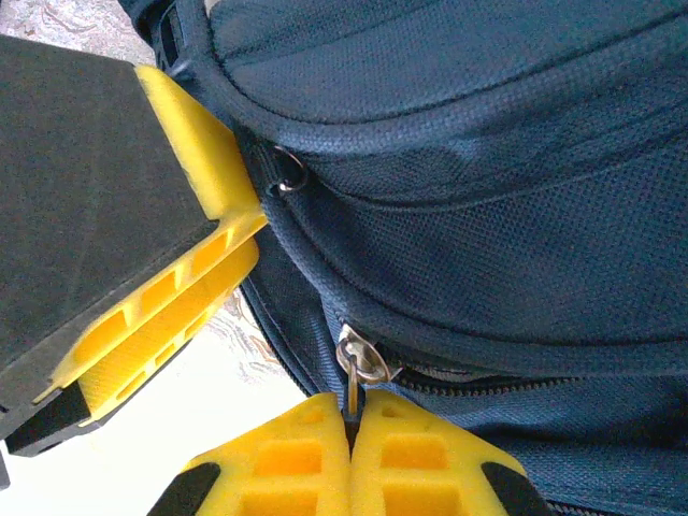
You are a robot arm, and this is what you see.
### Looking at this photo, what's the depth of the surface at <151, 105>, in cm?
7.5

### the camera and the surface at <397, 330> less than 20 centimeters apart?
Yes.

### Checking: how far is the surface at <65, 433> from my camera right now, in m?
0.097

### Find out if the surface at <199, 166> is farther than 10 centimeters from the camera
No.

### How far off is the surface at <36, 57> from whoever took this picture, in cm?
6.8

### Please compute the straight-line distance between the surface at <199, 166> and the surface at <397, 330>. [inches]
2.1

